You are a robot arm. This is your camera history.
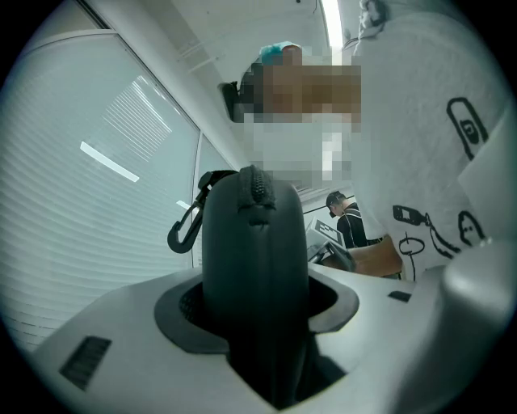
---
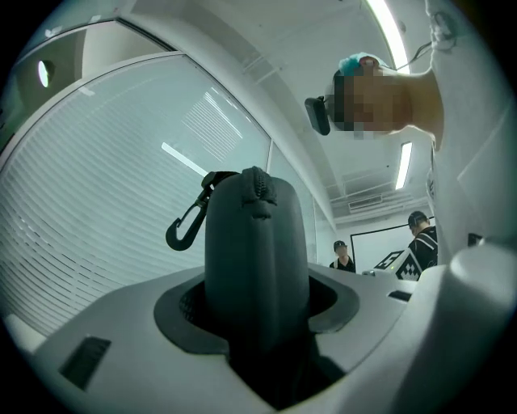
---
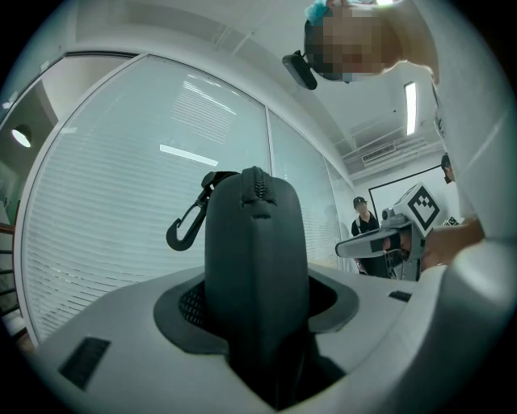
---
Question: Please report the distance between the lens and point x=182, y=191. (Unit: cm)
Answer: 39.2cm.

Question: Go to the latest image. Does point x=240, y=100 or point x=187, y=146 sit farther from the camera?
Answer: Point x=240, y=100.

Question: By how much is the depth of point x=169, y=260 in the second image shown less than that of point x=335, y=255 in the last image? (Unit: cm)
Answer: 75.7cm.

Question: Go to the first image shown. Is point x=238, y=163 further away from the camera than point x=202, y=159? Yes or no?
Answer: Yes.

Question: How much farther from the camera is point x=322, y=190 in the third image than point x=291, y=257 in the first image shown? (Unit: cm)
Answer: 113.1cm.

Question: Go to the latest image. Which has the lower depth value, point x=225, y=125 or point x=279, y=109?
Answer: Point x=225, y=125.

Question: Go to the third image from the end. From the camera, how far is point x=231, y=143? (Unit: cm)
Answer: 177.4cm.

